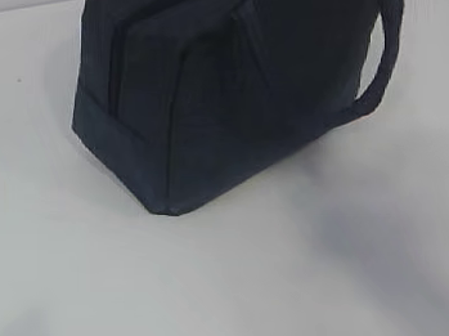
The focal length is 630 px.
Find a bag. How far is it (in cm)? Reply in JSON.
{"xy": [227, 45], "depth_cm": 40.3}
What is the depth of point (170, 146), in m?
0.452
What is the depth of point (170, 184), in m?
0.484
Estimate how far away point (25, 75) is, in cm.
63.3
